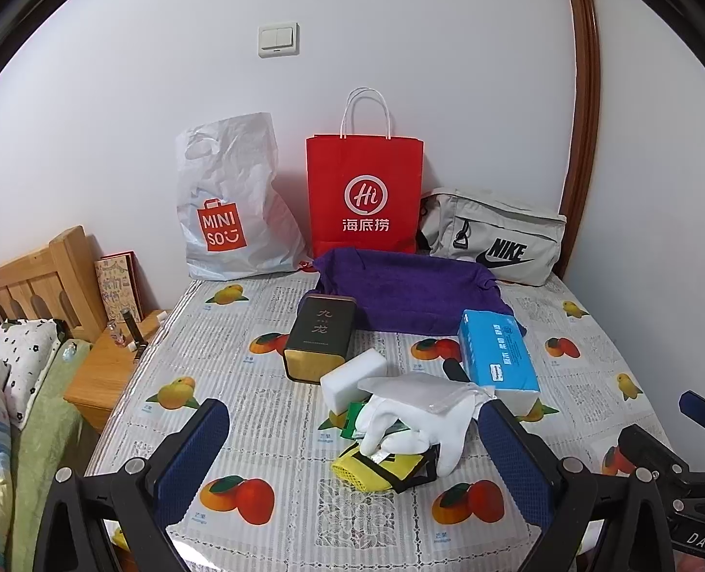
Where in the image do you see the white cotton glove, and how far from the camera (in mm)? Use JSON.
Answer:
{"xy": [422, 416], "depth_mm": 253}

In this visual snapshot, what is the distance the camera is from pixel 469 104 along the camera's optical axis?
1.914 ft

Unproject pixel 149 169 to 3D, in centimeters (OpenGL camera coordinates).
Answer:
(-52.2, 31.8, -60.1)

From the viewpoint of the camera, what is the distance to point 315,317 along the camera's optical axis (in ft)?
1.30

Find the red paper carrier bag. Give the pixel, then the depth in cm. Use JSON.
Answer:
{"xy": [364, 193], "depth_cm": 57.6}

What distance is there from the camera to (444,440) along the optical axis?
24.7cm

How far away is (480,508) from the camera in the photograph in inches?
8.84

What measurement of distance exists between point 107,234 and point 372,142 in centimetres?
79.2

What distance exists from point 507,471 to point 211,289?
596 millimetres

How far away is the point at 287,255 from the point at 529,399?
499 millimetres

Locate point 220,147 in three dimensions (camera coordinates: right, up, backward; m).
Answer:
(-0.218, 0.236, -0.426)

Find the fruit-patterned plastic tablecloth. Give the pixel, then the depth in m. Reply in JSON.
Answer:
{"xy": [271, 367], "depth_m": 0.399}

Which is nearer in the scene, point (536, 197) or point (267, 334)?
point (267, 334)

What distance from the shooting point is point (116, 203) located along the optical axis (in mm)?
627

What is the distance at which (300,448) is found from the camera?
0.961ft

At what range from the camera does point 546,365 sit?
15.77 inches

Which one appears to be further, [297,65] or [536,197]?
[536,197]

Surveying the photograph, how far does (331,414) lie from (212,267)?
406 mm

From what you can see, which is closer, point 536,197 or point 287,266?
point 287,266

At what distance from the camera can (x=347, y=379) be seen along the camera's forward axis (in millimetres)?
323
